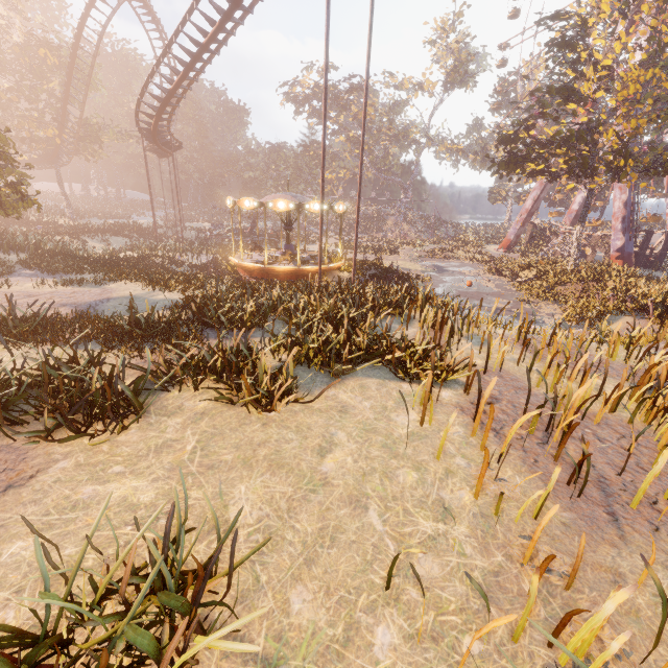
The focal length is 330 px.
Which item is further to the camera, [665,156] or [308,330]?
[665,156]

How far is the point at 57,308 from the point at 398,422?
1101 centimetres

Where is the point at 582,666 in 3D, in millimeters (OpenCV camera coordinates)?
(1825, 2438, 2449)

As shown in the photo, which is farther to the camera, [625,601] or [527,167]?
[527,167]

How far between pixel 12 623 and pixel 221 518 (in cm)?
198

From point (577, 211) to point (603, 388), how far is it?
4651 centimetres

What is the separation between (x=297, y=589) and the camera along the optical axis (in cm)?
357

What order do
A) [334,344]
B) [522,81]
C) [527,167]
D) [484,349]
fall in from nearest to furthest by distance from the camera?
[334,344] → [484,349] → [527,167] → [522,81]

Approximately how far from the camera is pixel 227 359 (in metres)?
7.65

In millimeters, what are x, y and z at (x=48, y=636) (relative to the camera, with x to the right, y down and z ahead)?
(-2487, 2633, 2910)

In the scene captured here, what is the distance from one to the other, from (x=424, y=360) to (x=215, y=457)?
5078 millimetres

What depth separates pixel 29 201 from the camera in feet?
42.1

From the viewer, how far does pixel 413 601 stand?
3.53m

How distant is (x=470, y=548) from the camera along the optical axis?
4.13 m

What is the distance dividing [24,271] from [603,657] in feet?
73.2

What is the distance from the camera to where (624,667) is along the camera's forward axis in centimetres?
313

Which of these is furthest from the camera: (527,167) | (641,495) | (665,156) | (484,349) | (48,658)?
(527,167)

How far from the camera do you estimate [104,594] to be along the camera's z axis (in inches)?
127

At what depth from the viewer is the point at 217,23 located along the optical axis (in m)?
17.2

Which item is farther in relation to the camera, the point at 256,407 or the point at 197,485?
the point at 256,407

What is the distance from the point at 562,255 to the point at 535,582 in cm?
4630

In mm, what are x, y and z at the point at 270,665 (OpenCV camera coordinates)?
(-557, 2924, 2947)

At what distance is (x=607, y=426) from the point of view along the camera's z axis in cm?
682
